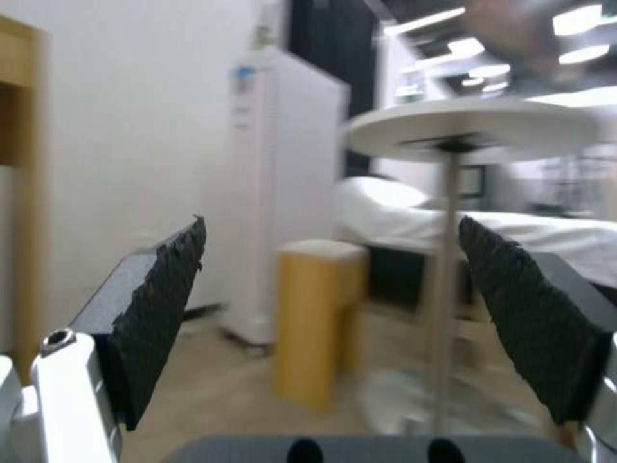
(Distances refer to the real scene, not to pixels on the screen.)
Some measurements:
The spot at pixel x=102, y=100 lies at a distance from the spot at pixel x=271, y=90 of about 0.77 meters.
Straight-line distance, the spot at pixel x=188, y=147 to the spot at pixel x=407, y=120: 1.29 meters.
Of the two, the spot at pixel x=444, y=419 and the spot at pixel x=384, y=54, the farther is the spot at pixel x=384, y=54.
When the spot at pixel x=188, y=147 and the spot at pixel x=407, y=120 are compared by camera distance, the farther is the spot at pixel x=188, y=147.
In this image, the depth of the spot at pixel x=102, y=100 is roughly 1.40 meters.
